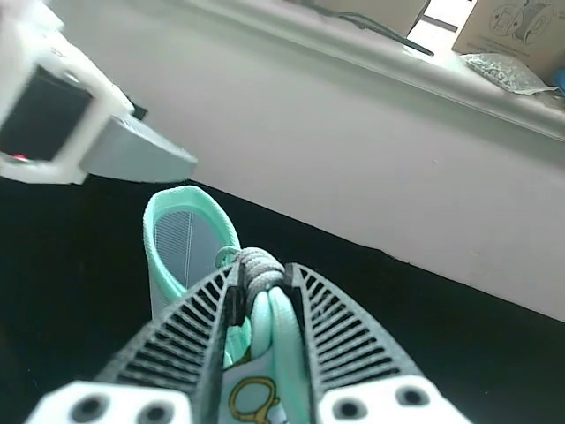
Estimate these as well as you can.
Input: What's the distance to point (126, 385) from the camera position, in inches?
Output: 3.2 inches
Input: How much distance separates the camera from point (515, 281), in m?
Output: 0.533 metres
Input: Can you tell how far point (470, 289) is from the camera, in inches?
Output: 22.1 inches
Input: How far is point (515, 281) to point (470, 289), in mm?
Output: 56 millimetres
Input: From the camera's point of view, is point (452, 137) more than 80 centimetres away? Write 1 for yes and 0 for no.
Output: 0
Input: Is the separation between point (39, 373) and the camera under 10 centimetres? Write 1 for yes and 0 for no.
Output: 0
